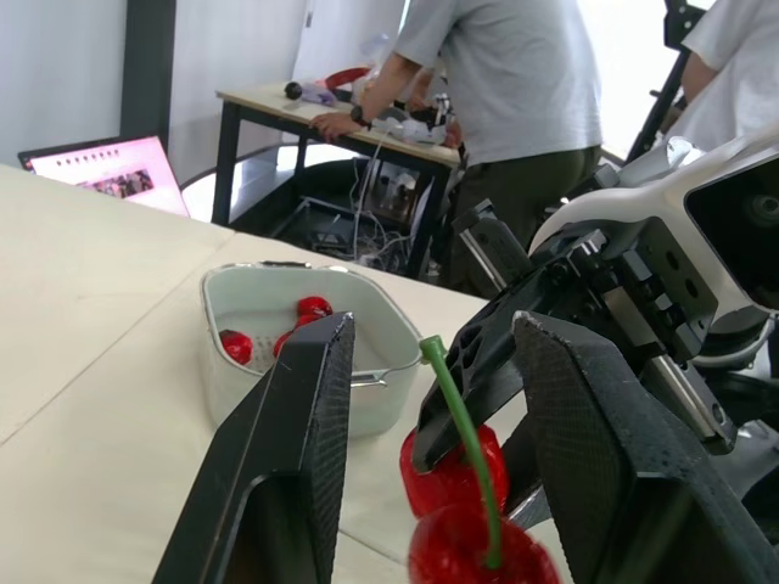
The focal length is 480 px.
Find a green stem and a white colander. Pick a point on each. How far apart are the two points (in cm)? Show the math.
Green stem: pixel (459, 426), depth ≈ 9.8 cm
White colander: pixel (250, 371), depth ≈ 28.2 cm
Offset across the image ≈ 9.9 cm
Depth offset = 28.2 − 9.8 = 18.4 cm
Distance = √(offset across the image² + depth offset²) = √(9.9² + 18.4²) = 20.9 cm
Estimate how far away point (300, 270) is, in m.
0.420
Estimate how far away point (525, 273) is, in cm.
14.3
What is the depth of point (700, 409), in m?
0.133
